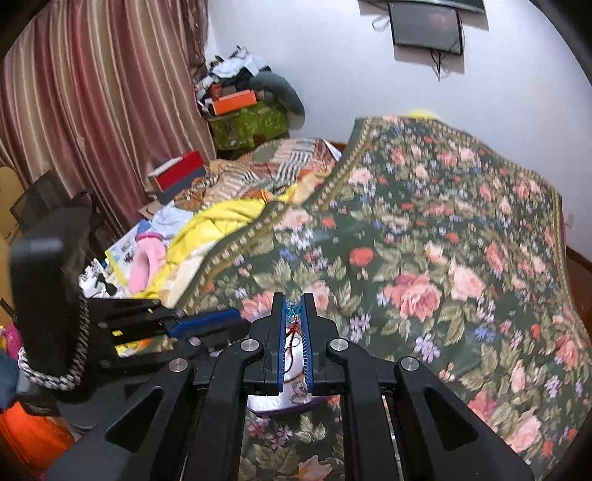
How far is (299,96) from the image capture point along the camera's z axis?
4.712 ft

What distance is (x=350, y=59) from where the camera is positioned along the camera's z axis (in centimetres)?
103.7

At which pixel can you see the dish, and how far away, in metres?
(281, 403), 0.155 metres

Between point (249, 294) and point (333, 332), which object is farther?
point (249, 294)

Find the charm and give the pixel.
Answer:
(292,310)

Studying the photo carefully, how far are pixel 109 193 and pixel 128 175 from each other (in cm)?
19.0

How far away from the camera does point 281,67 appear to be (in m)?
1.32

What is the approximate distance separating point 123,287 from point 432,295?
0.80m

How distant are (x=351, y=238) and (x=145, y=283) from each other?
0.57 m

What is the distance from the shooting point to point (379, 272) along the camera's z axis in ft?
0.78

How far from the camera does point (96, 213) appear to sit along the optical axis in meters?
1.04

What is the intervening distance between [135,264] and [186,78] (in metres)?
1.54

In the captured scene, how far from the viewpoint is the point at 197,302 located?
0.28m

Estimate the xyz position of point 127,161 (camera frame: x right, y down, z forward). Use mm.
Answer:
(-1125, -586, 1235)

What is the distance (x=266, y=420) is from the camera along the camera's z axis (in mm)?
164

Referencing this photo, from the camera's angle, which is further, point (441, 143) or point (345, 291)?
point (441, 143)

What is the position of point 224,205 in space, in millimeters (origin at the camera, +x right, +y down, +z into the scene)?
(-136, -84, 473)

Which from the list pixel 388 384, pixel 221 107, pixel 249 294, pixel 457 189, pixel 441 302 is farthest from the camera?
pixel 221 107

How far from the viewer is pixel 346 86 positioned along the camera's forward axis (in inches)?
47.01

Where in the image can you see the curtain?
(93, 111)
